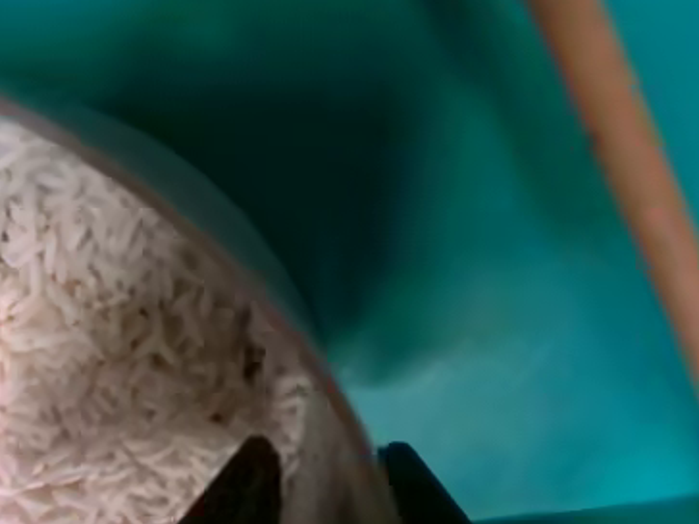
How far from the camera would you say the bowl seen at (176, 218) is? Reply in plain English. Close to 8.6cm.
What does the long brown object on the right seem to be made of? It looks like wood, though it is too blurry to be certain.
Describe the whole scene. A round container filled with white rice takes up the left side, sitting over a blurry teal surface with a dark shadow on it. A brown rod-like object runs along the right side. The dark tips of a gripper show at the bottom, on either side of the container's rim.
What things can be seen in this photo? A round container of white rice, a thin brown stick-like object, a teal surface and two dark gripper tips are in view.
